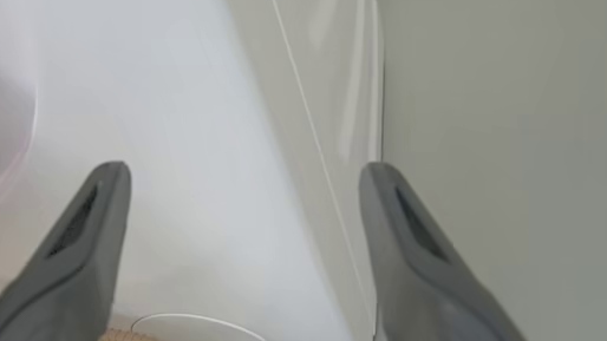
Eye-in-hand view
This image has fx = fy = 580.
checking depth order, point x=392, y=86 or point x=226, y=5 nearer the camera? Return JSON. Answer: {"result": "point x=226, y=5"}
What's the range from the camera to point x=269, y=199 in millimetres? Return JSON. Answer: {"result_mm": 274}
Which is the far one, point x=524, y=54 or point x=169, y=221? Return JSON. Answer: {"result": "point x=524, y=54"}
Estimate the true distance between point x=269, y=199 and point x=392, y=86. Measure in millimetres. Return JSON. Answer: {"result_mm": 413}
Could you estimate how far point x=293, y=150 is from the camera in millimetres? Return JSON. Answer: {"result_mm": 267}
How far off is point x=301, y=316 from whoever took this picture in millimetres? Return JSON. Answer: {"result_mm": 362}
